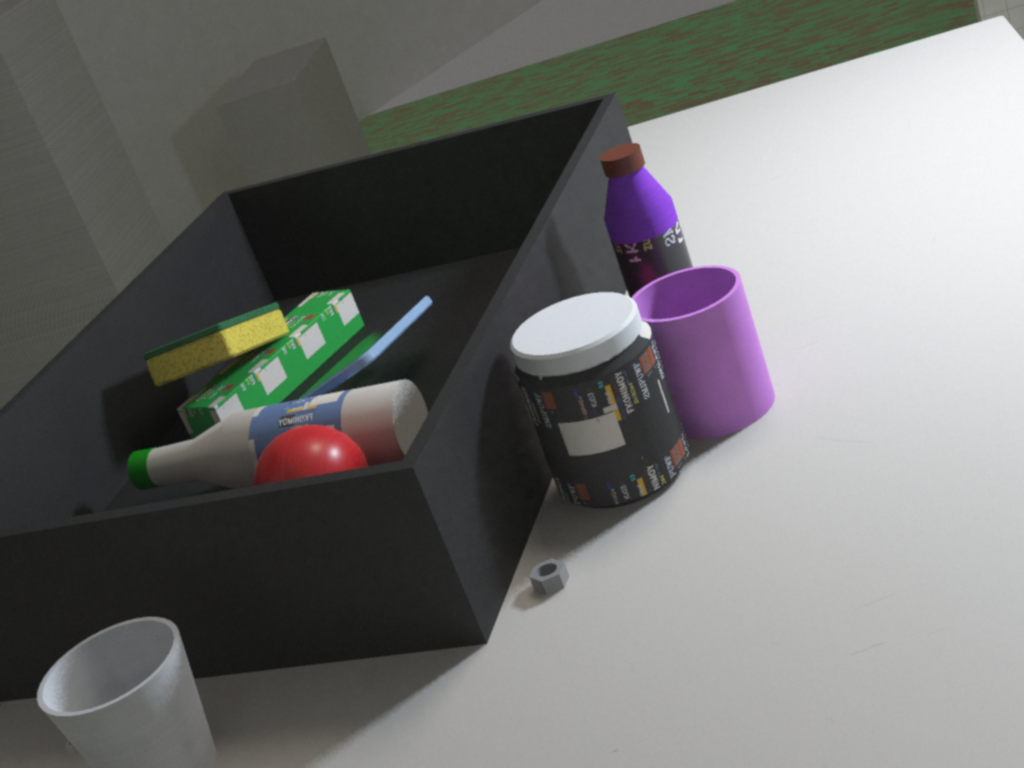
**Compare the sponge at (215, 344) with the nut at (549, 576): which one is closer to the camera? Reply in plain English.**
Looks like the nut.

**Compare the mug at (708, 349) with the spot at (582, 282): which one is closer to the camera? Reply in plain English.**
Looks like the mug at (708, 349).

**Compare the jar at (599, 400) with the spot at (169, 365): which one is closer to the camera? Reply in plain English.**
Looks like the jar at (599, 400).

